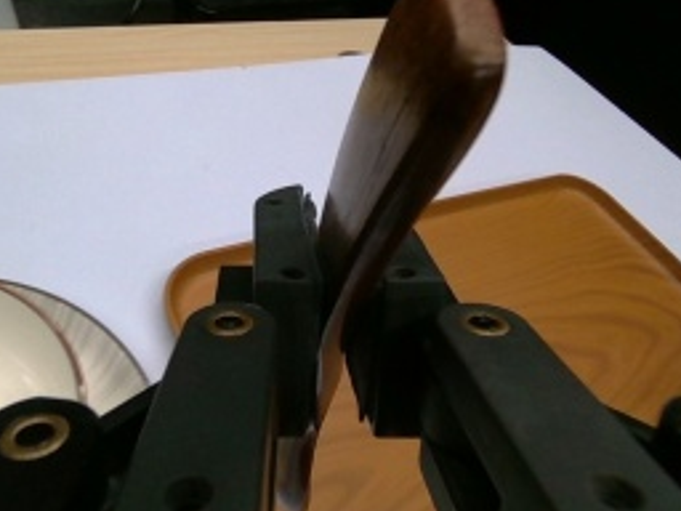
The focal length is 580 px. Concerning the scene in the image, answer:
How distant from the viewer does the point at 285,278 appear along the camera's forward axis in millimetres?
85

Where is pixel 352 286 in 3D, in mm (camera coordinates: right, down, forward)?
(1, 4, 80)

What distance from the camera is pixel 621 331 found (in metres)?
0.407

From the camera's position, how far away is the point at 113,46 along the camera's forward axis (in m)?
0.468

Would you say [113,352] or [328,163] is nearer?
[113,352]

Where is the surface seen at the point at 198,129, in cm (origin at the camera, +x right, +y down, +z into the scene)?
(-10.3, -9.1, 40.6)

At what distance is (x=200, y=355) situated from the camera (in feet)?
0.222

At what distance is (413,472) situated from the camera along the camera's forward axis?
0.290 metres

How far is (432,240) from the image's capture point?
0.405 meters

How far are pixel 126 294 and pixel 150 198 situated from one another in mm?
74

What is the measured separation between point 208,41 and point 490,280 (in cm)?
33.4

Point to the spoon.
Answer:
(410, 89)

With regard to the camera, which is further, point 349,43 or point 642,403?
point 349,43

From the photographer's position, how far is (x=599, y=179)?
0.537 m

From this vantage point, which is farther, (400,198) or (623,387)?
(623,387)

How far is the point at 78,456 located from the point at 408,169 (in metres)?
0.044

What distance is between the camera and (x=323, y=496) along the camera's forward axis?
0.266 metres

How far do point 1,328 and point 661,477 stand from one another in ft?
0.717
